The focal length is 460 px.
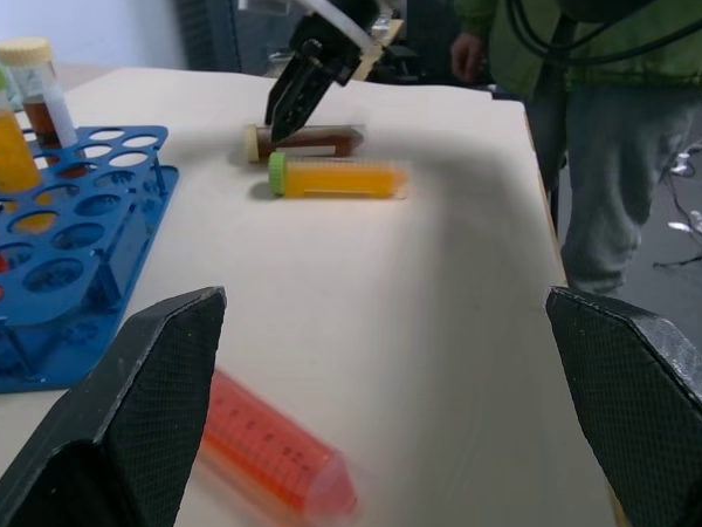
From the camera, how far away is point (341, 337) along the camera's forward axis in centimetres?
24.9

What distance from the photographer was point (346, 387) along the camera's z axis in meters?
0.222

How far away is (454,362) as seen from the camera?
235mm

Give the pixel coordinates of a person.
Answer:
(599,121)

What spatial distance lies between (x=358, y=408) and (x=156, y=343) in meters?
0.158

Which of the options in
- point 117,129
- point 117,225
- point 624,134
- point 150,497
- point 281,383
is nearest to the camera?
point 150,497

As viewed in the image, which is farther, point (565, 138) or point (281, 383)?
point (565, 138)

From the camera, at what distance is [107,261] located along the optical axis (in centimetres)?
24.6

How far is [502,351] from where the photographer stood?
0.240 metres

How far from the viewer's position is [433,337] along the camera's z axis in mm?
249

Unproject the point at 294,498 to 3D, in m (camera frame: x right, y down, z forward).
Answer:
(-0.020, 0.083, 0.162)

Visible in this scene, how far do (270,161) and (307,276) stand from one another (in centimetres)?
12.3

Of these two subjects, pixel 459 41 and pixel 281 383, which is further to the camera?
pixel 459 41

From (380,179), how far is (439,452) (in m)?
0.230

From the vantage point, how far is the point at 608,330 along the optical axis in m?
0.079

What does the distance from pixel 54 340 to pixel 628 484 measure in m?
0.259

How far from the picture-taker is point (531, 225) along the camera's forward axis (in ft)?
1.122

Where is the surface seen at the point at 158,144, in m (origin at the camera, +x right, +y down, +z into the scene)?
(-0.150, -0.093, 0.354)
